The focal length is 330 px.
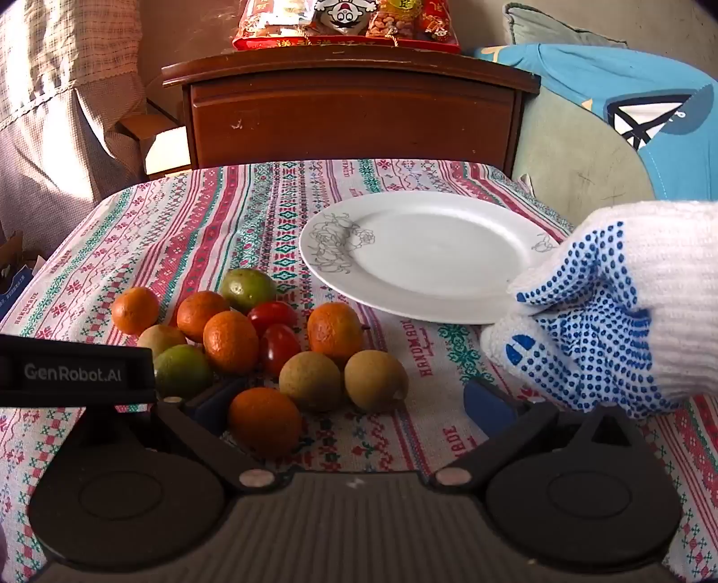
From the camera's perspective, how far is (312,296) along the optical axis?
0.680 ft

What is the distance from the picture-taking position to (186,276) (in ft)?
0.738

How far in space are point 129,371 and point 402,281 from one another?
0.560ft

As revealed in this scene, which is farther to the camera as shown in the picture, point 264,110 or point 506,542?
point 264,110

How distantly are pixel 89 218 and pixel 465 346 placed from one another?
440mm

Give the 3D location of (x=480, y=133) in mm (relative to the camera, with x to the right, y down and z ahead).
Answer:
(174, -231, 397)

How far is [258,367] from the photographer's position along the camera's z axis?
6.36 inches

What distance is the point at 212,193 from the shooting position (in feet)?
1.135

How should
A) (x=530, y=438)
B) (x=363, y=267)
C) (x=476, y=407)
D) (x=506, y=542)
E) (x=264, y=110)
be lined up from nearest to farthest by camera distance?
(x=506, y=542) → (x=530, y=438) → (x=476, y=407) → (x=363, y=267) → (x=264, y=110)

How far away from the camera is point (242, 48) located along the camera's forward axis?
0.454 m

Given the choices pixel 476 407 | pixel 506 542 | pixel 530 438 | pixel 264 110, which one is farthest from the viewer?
pixel 264 110

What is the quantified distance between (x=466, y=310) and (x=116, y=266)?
10.93 inches

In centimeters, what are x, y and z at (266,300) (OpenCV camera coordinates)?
(-5.0, 0.0, 18.7)

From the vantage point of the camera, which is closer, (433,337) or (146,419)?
(146,419)

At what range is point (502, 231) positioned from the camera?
0.275 metres

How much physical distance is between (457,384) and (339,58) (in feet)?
1.191

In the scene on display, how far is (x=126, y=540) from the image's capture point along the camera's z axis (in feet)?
0.106

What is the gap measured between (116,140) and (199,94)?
23.0 centimetres

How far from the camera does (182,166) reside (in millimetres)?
498

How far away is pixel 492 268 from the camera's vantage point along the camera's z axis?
0.769 feet

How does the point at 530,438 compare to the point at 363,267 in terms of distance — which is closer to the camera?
the point at 530,438

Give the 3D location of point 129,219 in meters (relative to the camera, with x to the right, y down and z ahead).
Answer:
(-0.257, -0.093, 0.311)

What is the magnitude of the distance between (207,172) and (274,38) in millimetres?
321
